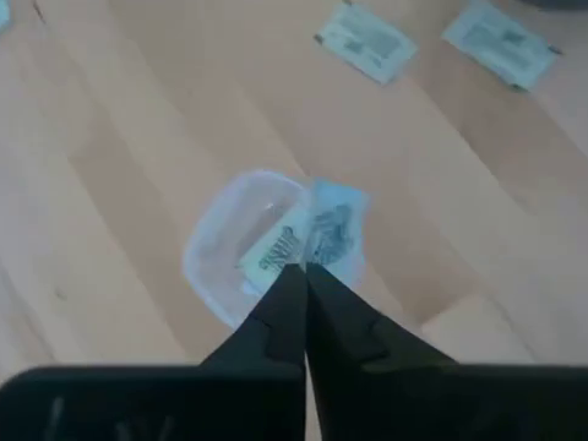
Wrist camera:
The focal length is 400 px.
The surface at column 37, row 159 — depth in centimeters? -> about 30.0 cm
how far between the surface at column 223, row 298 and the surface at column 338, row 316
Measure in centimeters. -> about 16.7 cm
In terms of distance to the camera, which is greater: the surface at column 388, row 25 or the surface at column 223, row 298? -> the surface at column 388, row 25
